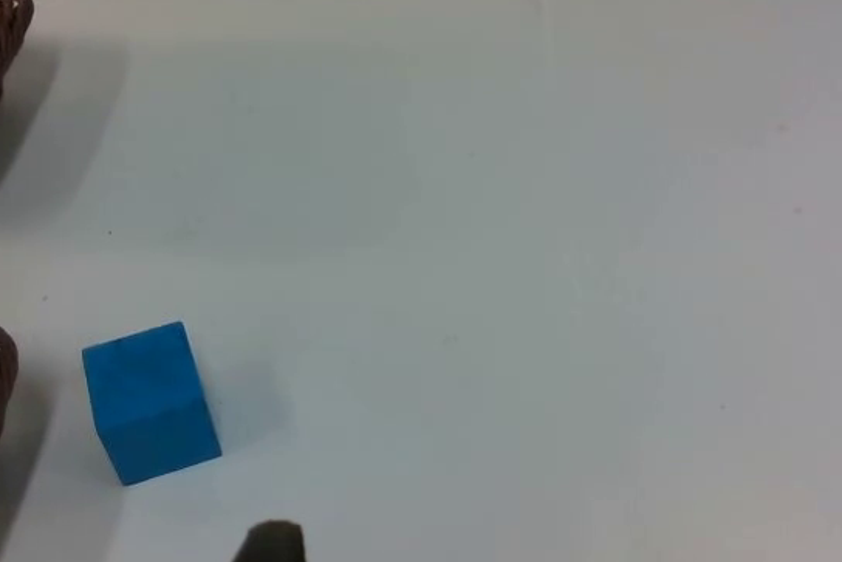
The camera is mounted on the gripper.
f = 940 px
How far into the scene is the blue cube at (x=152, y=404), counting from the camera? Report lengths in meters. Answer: 0.417 m
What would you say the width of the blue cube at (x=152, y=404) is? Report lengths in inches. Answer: 1.9 in
